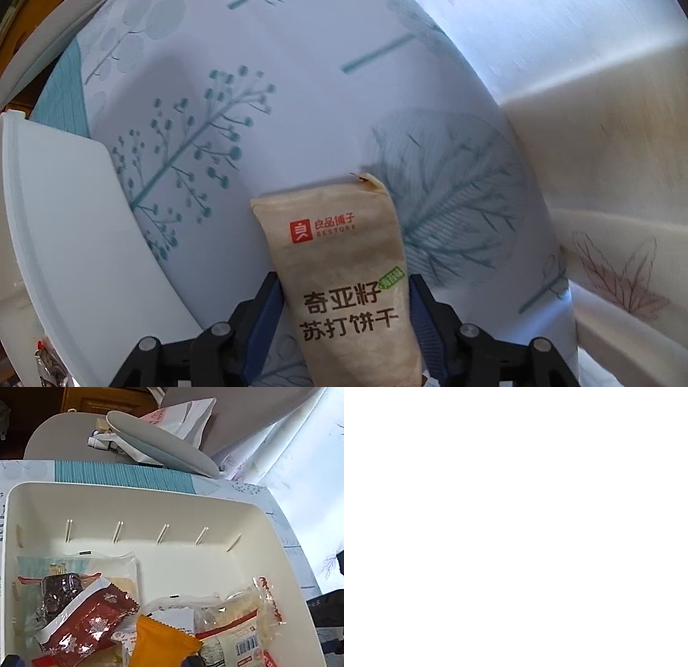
> Next, the distance between the barcode label located at (237, 645) and the orange packet located at (160, 650). Give it in inches. Roughly is fine. Spell it out.
three inches
> Which of these two is further from the camera: the orange packet located at (160, 650), the barcode label located at (237, 645)?
the barcode label
> Please compute the straight-line distance between the cream bin located at (255, 551) and the dark red packet located at (89, 628). Give it in inches. Roughly is fine. Spell it out.
ten inches
> From where this photo was taken, how far away is the cream bin located at (255, 551), in inches? Roughly is fine. Spell it out.
sixteen inches
> If you stretched a string from the spot at pixel (183, 462) straight to the spot at pixel (8, 396), how long would it be, in inches? Roughly is fine. Spell it out.
forty-seven inches
> Depth reading at the spot at pixel (15, 445), in inches? Roughly is fine. Spell it out.
forty-nine inches
> Of the spot at pixel (271, 399) and the dark red packet located at (89, 628), which sits deeper in the scene?
the spot at pixel (271, 399)
